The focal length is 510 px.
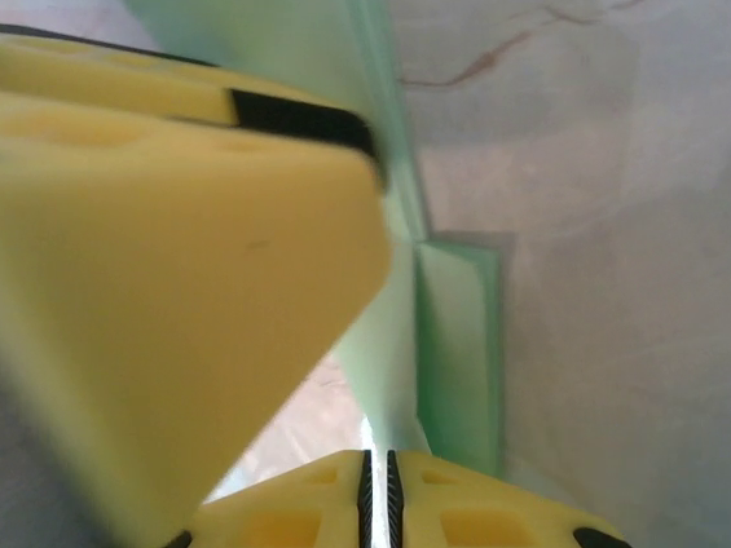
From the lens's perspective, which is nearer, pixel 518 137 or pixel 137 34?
pixel 518 137

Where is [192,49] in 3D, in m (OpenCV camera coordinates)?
(-0.037, -0.048, 0.109)

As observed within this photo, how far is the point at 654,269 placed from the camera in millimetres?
59

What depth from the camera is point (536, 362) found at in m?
0.08

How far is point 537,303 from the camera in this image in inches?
2.85

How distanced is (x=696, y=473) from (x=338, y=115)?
0.07 m

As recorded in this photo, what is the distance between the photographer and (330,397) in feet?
0.40

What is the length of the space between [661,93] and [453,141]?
0.03 metres

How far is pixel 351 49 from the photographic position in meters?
0.08

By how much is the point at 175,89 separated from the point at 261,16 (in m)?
0.03

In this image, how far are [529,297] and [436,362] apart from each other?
0.85 inches

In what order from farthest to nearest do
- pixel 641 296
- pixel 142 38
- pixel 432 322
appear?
1. pixel 142 38
2. pixel 432 322
3. pixel 641 296

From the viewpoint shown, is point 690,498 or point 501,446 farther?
point 501,446

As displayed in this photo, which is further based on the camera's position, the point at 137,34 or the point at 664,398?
the point at 137,34

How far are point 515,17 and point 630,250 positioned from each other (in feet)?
0.10

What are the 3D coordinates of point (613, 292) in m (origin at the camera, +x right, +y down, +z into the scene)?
(0.032, 0.002, 0.064)

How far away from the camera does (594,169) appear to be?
0.198 ft

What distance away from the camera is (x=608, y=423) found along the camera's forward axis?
0.07 metres

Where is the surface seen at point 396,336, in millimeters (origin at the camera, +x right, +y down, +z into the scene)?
(6, 11, 90)

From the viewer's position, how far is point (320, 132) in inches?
3.04

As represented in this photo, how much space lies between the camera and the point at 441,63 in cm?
6.9

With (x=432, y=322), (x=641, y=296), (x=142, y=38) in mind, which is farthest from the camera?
(x=142, y=38)

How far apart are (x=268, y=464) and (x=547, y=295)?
12.6 cm
